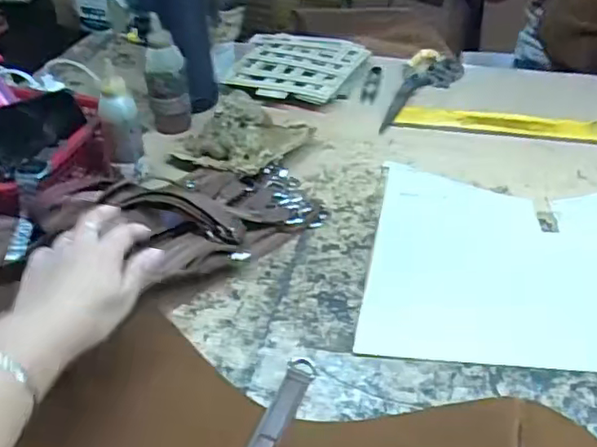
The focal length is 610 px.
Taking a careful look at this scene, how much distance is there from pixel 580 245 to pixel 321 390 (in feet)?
1.066

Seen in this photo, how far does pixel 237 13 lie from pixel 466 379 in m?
0.740

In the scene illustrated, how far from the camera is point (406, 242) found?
0.637 m

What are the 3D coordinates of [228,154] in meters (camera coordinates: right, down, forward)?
(-0.084, -0.083, 0.743)

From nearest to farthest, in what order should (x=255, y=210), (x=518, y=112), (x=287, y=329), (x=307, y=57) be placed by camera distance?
(x=287, y=329)
(x=255, y=210)
(x=518, y=112)
(x=307, y=57)

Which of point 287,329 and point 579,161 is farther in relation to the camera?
point 579,161

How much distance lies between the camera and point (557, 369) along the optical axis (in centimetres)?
51.1

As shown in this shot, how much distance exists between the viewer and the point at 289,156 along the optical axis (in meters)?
0.768

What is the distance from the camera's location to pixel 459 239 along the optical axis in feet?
2.114

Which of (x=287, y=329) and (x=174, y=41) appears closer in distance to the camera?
(x=287, y=329)

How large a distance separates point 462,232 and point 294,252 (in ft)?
0.592

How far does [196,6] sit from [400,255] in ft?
1.540

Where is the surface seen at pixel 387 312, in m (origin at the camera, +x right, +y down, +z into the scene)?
(0.082, 0.082, 0.564)

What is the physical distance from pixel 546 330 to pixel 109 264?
38.2 centimetres

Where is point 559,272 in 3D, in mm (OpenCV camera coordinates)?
(259, 48, 610)

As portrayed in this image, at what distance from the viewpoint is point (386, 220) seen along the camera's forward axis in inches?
26.08

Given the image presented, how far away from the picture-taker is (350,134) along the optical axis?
822 millimetres

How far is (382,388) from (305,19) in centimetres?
115.1

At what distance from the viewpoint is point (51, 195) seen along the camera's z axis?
62.2 cm

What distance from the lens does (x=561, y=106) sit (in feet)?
2.766

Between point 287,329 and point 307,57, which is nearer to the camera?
point 287,329

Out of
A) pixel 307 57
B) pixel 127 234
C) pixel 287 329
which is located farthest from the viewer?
pixel 307 57

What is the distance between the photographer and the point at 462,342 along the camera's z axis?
54.0 cm
